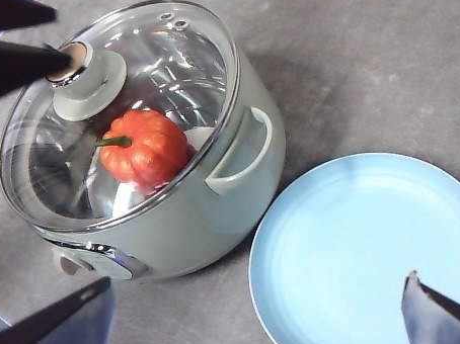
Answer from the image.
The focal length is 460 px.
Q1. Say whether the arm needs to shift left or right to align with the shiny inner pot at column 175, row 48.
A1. Left.

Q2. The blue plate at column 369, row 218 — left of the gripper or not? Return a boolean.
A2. False

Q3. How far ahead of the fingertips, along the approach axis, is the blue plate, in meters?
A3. 0.261 meters.

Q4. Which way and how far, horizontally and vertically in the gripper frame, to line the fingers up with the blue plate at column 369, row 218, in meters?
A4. Right 0.099 meters / down 0.090 meters.

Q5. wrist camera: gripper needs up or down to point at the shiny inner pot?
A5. Up.

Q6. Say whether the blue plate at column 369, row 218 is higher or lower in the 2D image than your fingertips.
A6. Higher.

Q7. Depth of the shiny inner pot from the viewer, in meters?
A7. 0.454 meters.

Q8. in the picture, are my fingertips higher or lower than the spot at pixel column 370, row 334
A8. Higher.

